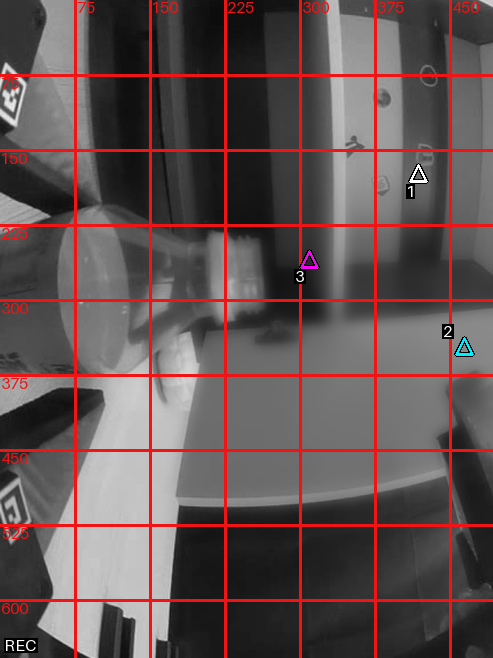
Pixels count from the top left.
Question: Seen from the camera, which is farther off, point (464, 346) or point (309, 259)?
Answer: point (309, 259)

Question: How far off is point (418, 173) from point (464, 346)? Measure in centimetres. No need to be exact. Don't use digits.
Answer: forty centimetres

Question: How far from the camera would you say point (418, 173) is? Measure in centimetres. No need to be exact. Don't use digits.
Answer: sixty centimetres

